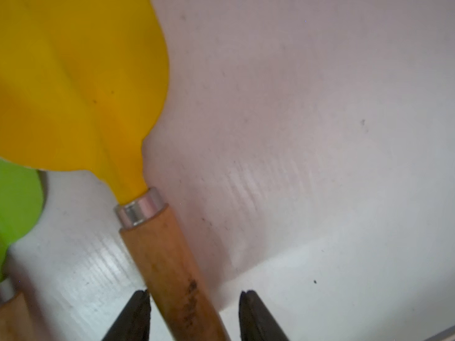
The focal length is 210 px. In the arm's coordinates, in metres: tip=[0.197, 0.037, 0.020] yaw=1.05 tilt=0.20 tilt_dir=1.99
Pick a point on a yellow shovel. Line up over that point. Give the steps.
Yellow shovel: at (45, 76)
Where the gripper would land: (201, 303)
Error right in the image ≈ -0.052 m
Error up in the image ≈ 0.087 m
Image right, in the arm's axes = (cos(yaw), sin(yaw)) = (cos(1.05), sin(1.05)) = (0.498, 0.867)
Image up, in the arm's axes = (-sin(yaw), cos(yaw)) = (-0.867, 0.498)
Move = error right × image right + error up × image up = -0.052 × (0.498, 0.867) + 0.087 × (-0.867, 0.498) = (-0.101, -0.002) m
Goal = tip + move = (0.197, 0.037) + (-0.101, -0.002) = (0.096, 0.035) m
Length of the move = √((-0.101)² + (-0.002)²) = 0.101 m
Lined up before moving (within 0.02 m)? 0.101 ≥ 0.02, so no
